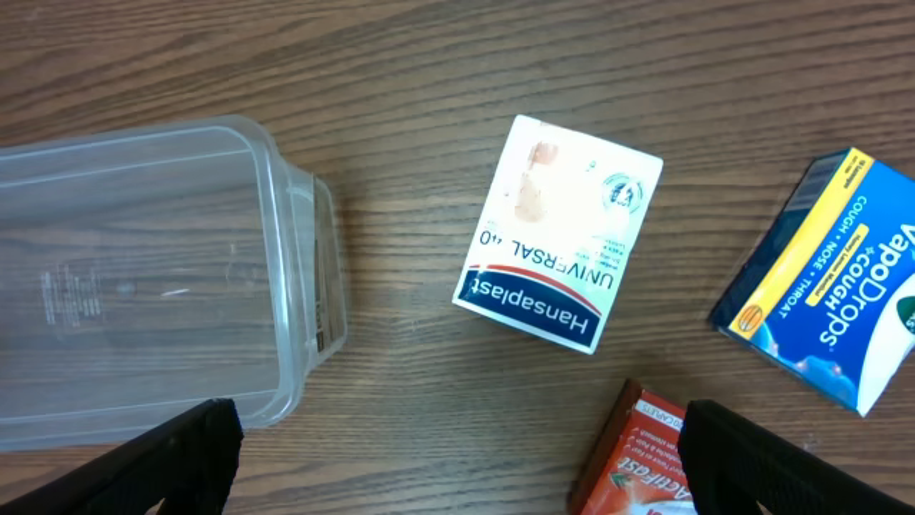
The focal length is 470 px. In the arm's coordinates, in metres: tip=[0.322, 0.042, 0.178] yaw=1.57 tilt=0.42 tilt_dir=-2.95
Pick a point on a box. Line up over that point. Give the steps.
Box: at (818, 302)
Spot straight below the gripper: (478, 315)
Error right in the picture ≈ 0.173 m
Error up in the picture ≈ 0.009 m
Picture right, in the arm's axes = (cos(yaw), sin(yaw)) = (cos(1.57), sin(1.57)) = (0.001, 1.000)
Picture up, in the arm's axes = (-sin(yaw), cos(yaw)) = (-1.000, 0.001)
Move = error right * picture right + error up * picture up = 0.173 * (0.001, 1.000) + 0.009 * (-1.000, 0.001) = (-0.009, 0.173) m
Target = tip + move = (0.322, 0.042) + (-0.009, 0.173) = (0.313, 0.215) m
Length of the move = sqrt((-0.009)^2 + 0.173^2) = 0.173 m
Lined up to begin with (within 0.02 m)? 0.173 >= 0.02, so no
